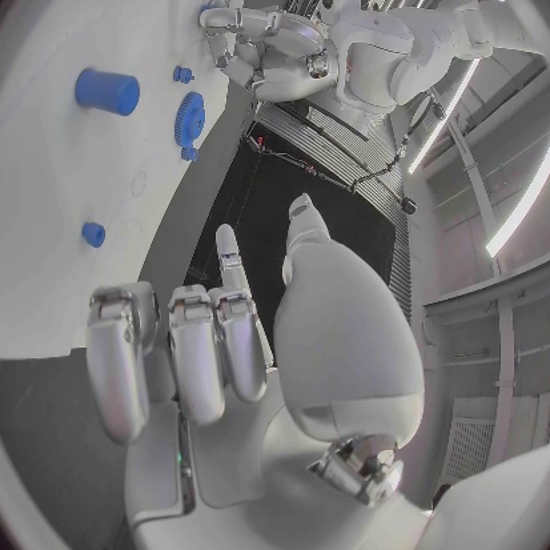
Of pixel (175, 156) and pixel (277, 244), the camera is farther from pixel (277, 244).
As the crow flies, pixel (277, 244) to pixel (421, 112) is 88.2 cm.
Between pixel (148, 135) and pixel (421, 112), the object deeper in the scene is pixel (421, 112).
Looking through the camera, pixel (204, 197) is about 44.0 cm away.
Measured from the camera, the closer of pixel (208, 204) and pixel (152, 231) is pixel (152, 231).
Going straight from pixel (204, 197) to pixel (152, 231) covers 25.8 cm.
